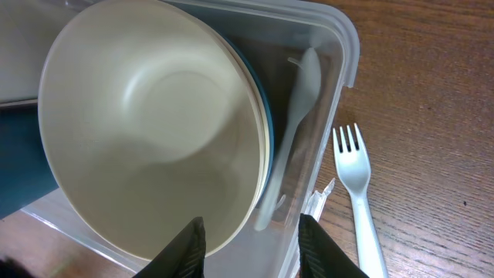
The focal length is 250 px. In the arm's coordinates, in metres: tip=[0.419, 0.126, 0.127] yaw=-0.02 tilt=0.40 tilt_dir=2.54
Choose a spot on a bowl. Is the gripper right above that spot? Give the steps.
Bowl: at (151, 123)
Spot straight below the gripper: (297, 148)
Gap right in the image ≈ -0.128 m
Gap up in the image ≈ 0.019 m
Image right, in the arm's axes = (cos(yaw), sin(yaw)) = (cos(-0.02), sin(-0.02)) = (1.000, -0.020)
Image up, in the arm's axes = (-sin(yaw), cos(yaw)) = (0.020, 1.000)
Move = gap right * image right + gap up * image up = -0.128 * (1.000, -0.020) + 0.019 * (0.020, 1.000) = (-0.128, 0.022) m
New position = tip + move = (0.419, 0.126) + (-0.128, 0.022) = (0.291, 0.148) m
Distance to move = sqrt((-0.128)^2 + 0.022^2) = 0.130 m
Lined up (within 0.02 m)? 0.130 >= 0.02, so no
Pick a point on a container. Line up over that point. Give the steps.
Container: at (273, 29)
Spot straight below the gripper: (297, 148)
Gap right in the image ≈ -0.023 m
Gap up in the image ≈ 0.099 m
Image right, in the arm's axes = (cos(yaw), sin(yaw)) = (cos(-0.02), sin(-0.02)) = (1.000, -0.020)
Image up, in the arm's axes = (-sin(yaw), cos(yaw)) = (0.020, 1.000)
Move = gap right * image right + gap up * image up = -0.023 * (1.000, -0.020) + 0.099 * (0.020, 1.000) = (-0.021, 0.099) m
New position = tip + move = (0.419, 0.126) + (-0.021, 0.099) = (0.398, 0.225) m
Distance to move = sqrt((-0.021)^2 + 0.099^2) = 0.101 m
Lined up to begin with (within 0.02 m)? 0.101 >= 0.02, so no
